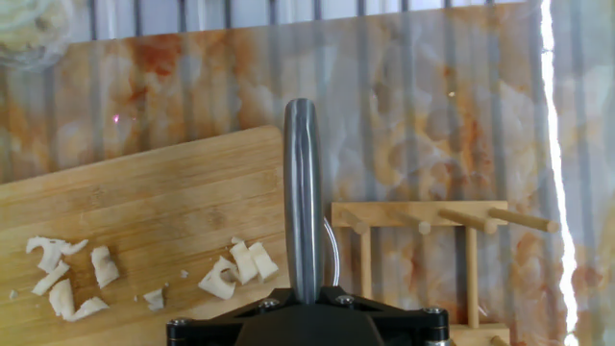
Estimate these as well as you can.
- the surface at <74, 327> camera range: 371 millimetres
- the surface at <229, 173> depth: 377 millimetres
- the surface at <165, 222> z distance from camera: 375 millimetres
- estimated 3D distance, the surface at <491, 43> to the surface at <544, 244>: 192 millimetres
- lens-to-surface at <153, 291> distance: 374 millimetres
